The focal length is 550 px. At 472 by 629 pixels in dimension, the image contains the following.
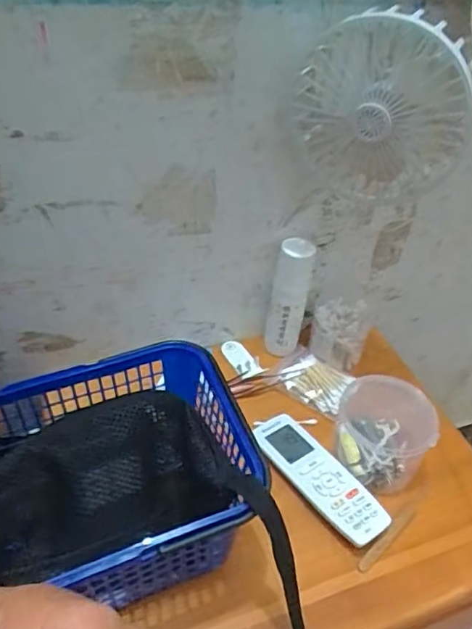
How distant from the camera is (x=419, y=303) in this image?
2.564ft

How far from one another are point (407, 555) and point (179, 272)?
1.182 feet

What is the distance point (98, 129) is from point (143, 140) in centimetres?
4.0

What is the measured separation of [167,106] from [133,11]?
8.1 centimetres

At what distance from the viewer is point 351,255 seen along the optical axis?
0.672 meters

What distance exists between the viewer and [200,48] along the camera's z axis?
0.446 m

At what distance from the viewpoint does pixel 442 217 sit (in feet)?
2.218

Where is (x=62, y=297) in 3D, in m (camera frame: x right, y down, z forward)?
(-0.181, -0.018, 0.577)

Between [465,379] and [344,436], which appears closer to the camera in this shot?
[344,436]

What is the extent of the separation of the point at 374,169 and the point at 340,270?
213 mm

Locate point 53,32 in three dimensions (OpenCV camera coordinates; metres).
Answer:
(-0.133, -0.206, 0.403)

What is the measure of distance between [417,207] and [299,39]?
0.885ft

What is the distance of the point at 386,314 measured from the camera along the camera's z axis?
2.551 ft

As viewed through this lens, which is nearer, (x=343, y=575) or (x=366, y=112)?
(x=366, y=112)

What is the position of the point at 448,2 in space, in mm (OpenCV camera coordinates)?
(191, -281, 489)

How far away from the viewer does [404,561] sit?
1.645ft

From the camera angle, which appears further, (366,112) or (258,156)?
(258,156)

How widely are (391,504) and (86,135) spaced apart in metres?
0.448

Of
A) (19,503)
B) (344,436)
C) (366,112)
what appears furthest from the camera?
(344,436)

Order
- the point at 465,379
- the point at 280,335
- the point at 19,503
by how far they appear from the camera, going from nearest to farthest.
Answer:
the point at 19,503 → the point at 280,335 → the point at 465,379

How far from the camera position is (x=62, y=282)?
0.564 m

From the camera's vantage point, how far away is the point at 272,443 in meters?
0.574

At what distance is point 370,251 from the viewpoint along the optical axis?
2.222 feet
